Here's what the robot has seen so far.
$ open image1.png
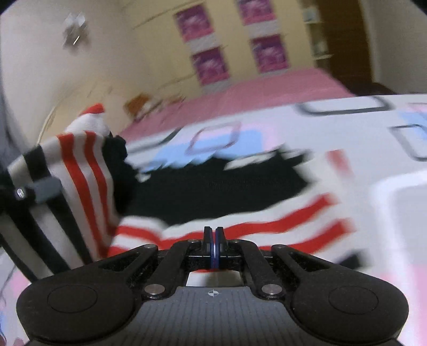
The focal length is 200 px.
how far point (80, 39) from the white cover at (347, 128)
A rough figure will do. about 217 cm
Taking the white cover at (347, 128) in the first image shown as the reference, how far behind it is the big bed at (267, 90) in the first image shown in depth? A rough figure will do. about 104 cm
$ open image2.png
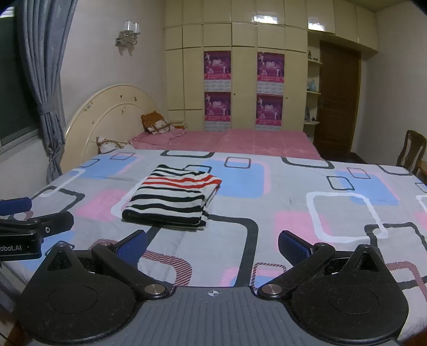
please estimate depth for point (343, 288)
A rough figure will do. about 5 cm
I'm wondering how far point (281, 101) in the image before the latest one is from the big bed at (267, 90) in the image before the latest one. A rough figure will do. about 30 cm
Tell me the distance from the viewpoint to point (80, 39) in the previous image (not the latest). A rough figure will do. about 119 cm
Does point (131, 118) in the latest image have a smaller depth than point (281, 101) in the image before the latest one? no
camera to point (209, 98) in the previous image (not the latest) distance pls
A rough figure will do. about 174 cm
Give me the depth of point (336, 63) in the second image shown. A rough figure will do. about 245 cm
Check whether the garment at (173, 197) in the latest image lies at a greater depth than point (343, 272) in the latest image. yes
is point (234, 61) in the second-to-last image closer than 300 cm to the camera yes
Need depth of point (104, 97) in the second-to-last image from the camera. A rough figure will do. about 150 cm
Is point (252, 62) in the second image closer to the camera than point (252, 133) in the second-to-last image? no
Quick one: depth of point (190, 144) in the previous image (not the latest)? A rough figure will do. about 45 cm
